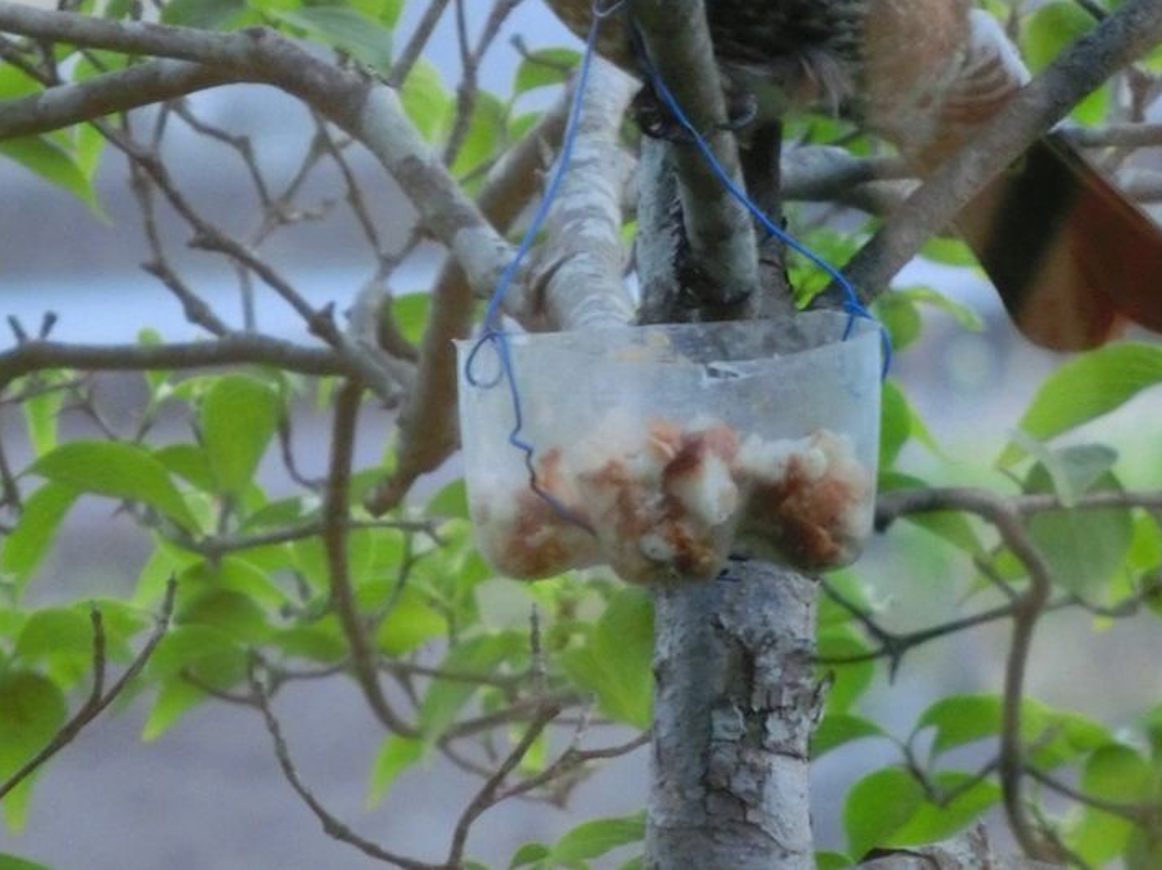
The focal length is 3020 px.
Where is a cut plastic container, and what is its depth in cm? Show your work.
Location: (676, 446)
Endpoints: (467, 461), (880, 426)
Size in the image = √((880 - 467)² + (461 - 426)²) = 414 px
Physical size ≈ 8.8 cm
Depth = focal length × physical size / size in the image = 3020 × 8.8 / 414 = 64.2 cm
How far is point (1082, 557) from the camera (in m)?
0.816
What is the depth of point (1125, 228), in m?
0.843
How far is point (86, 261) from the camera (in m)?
0.936
